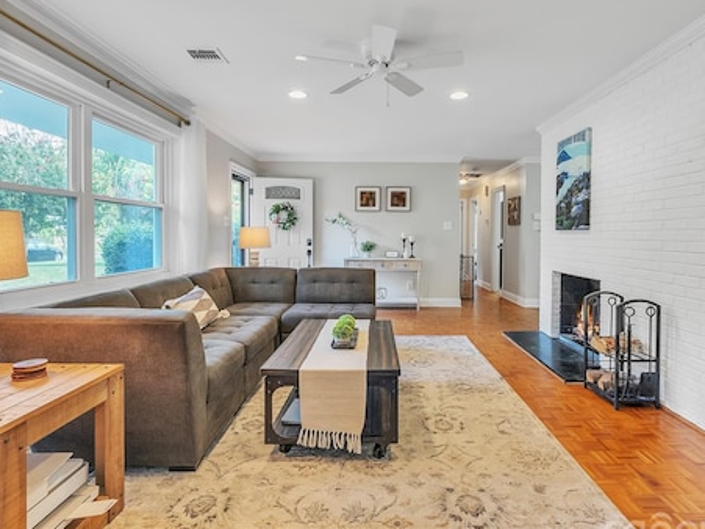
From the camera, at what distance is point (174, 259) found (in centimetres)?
398

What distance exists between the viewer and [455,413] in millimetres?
2591

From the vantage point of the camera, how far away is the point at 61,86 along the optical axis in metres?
2.59

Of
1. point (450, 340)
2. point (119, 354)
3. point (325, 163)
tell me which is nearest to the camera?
point (119, 354)

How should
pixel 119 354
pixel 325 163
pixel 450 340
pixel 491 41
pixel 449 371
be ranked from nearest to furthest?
pixel 119 354 → pixel 491 41 → pixel 449 371 → pixel 450 340 → pixel 325 163

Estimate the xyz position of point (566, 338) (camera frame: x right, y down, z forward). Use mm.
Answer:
(2283, 776, 4156)

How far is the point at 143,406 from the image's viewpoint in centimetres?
197

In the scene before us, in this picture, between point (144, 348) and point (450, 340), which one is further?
point (450, 340)

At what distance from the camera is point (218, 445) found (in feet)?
7.49

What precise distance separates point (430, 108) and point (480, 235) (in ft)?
18.6

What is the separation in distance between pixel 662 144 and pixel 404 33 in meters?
1.88

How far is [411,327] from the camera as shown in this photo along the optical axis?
5.07m

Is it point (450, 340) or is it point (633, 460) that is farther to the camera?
point (450, 340)

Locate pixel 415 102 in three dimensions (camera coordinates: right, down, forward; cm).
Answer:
(60, -153, 366)

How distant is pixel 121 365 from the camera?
1797mm

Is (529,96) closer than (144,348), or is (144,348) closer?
(144,348)

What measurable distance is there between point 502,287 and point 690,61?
5604mm

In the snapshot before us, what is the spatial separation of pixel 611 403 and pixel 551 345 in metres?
1.42

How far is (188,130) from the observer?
12.9 ft

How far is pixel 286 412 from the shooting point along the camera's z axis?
2336 mm

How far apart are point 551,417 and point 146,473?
7.51 ft

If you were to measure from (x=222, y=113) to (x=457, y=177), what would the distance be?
144 inches

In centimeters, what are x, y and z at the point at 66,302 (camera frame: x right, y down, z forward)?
(-156, 20, 235)
